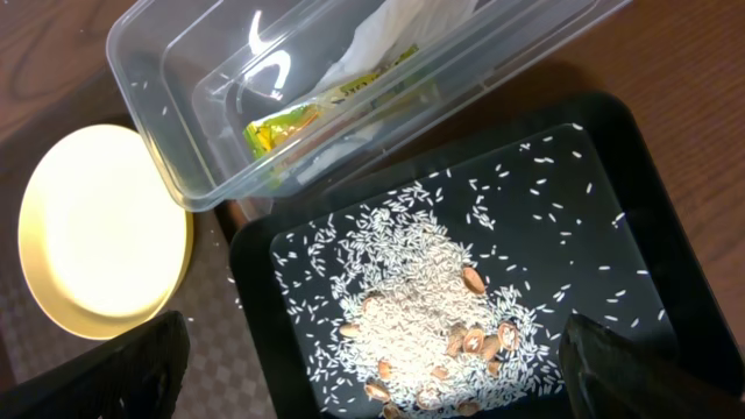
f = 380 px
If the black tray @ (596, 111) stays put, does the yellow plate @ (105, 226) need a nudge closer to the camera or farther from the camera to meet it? closer
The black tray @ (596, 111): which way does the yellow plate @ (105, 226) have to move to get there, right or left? right
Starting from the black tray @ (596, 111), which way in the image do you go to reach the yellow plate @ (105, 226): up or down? down
